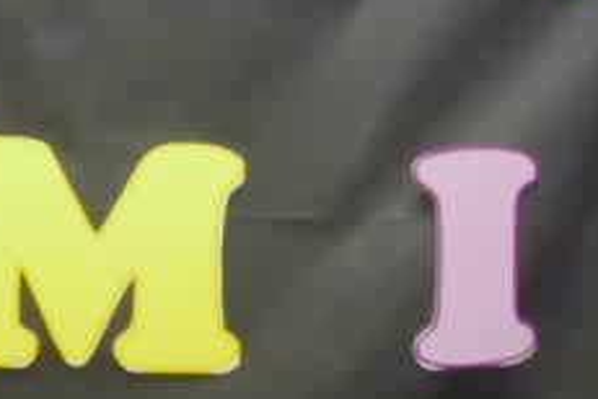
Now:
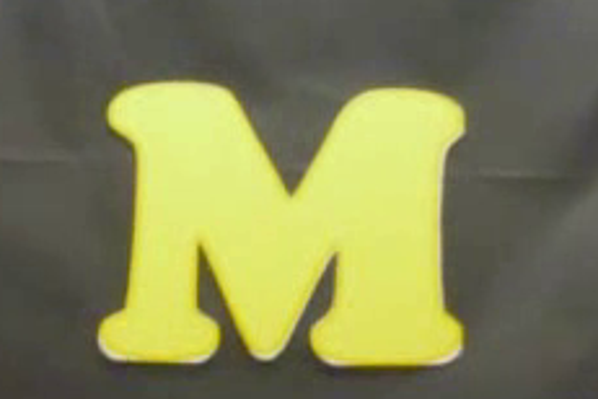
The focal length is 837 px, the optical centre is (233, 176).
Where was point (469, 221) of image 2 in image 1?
[247, 255]
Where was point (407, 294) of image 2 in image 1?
[193, 315]
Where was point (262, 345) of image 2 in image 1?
[73, 355]
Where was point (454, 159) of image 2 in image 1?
[235, 203]
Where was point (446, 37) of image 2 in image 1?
[233, 98]
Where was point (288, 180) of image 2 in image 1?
[94, 219]
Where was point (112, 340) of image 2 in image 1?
out of view
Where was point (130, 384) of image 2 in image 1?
out of view
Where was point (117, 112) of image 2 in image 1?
out of view
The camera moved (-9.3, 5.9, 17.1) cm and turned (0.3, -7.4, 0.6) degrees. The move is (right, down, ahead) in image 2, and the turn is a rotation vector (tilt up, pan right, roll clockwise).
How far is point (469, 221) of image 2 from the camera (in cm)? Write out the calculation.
In image 1: (247, 255)
Lens distortion: too large to triangulate
Depth ≈ 80.7 cm
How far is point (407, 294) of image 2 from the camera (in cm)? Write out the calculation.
In image 1: (193, 315)
Lens distortion: too large to triangulate
Depth ≈ 80.0 cm
